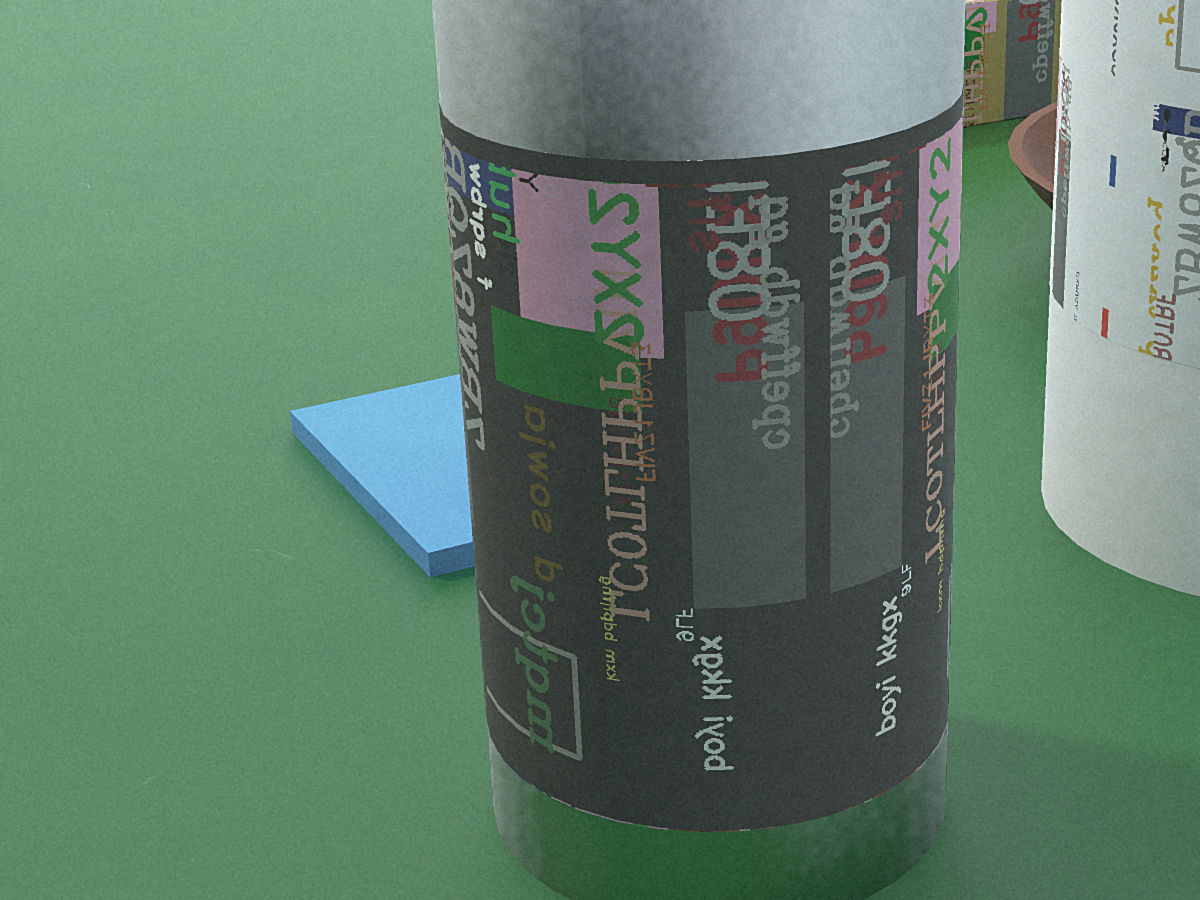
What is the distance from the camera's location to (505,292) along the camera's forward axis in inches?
9.80

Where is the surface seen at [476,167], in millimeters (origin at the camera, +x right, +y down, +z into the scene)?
(-14, -33, 246)

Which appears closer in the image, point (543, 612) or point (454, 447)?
point (543, 612)

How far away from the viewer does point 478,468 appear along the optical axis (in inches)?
10.55

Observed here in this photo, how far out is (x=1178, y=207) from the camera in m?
0.33

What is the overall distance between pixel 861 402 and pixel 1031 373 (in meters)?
0.20

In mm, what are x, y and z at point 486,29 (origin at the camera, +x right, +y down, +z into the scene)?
(-13, -47, 237)

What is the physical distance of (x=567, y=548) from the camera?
0.26 metres

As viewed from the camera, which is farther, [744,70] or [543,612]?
[543,612]

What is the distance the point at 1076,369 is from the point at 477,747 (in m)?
0.12

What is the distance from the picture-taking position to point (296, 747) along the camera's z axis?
0.32m

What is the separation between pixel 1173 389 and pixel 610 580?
126mm

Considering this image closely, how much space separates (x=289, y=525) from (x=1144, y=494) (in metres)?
0.15

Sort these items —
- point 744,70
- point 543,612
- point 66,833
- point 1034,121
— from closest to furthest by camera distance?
point 744,70 < point 543,612 < point 66,833 < point 1034,121

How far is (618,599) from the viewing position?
256mm

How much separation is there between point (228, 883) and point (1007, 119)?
1.334 feet

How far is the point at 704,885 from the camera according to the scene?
10.61 inches

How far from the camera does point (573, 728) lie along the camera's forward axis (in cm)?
26.7

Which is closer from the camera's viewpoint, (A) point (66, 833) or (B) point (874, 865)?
(B) point (874, 865)

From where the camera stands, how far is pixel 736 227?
234 millimetres

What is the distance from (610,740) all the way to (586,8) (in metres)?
0.09

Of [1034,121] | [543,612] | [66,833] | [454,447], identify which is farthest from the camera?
[1034,121]

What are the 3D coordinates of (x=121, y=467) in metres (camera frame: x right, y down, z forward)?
(-0.095, 0.003, 0.417)
